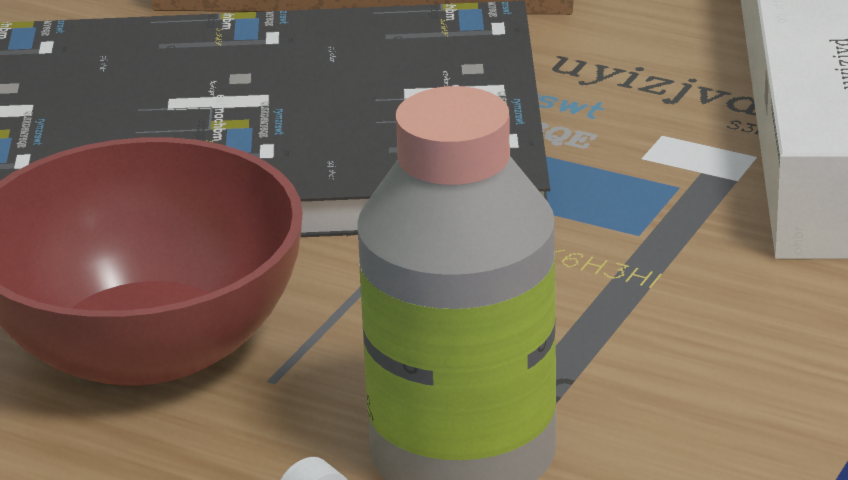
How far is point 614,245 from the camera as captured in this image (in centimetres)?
82.5

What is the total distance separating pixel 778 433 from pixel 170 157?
8.30 inches

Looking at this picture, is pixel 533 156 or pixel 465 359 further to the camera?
pixel 533 156

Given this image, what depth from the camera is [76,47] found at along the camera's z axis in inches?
36.31

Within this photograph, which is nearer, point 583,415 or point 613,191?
point 583,415

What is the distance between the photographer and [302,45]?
91.8 centimetres

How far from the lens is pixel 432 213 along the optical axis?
0.68m

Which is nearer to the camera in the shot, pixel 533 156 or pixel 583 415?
pixel 583 415

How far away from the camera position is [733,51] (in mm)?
934

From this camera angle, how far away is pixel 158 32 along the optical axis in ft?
3.05

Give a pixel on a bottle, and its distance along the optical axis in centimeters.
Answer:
(458, 299), 67.8 centimeters

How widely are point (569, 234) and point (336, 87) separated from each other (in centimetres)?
11.0

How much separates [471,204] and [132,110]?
0.24m

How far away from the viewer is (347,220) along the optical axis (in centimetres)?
83.4

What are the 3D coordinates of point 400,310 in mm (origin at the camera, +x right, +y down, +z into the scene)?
(-6, 19, 686)

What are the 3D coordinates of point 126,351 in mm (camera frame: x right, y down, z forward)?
(-85, 32, 731)

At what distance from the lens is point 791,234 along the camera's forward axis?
2.653 feet

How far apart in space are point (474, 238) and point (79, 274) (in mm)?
177
